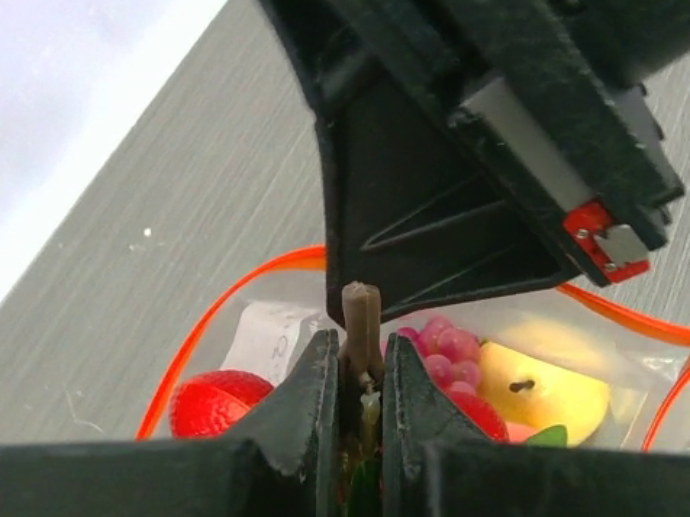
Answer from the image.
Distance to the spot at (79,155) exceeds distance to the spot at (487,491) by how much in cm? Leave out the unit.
56.8
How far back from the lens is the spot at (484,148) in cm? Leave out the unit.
9.7
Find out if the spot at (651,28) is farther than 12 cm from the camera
No
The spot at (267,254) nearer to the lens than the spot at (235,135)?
Yes
